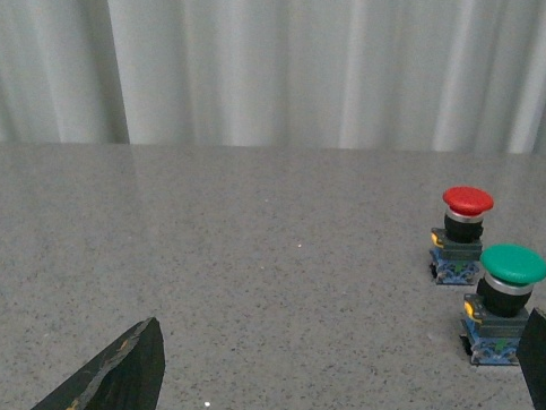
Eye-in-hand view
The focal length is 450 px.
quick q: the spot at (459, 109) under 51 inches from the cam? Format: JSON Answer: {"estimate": true}
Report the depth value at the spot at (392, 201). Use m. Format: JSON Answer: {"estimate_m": 0.515}
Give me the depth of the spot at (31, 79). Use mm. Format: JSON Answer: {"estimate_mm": 685}
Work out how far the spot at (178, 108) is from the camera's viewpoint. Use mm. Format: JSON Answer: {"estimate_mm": 688}
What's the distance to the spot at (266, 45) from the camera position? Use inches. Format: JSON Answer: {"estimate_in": 24.9}
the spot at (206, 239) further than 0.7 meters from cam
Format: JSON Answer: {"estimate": false}
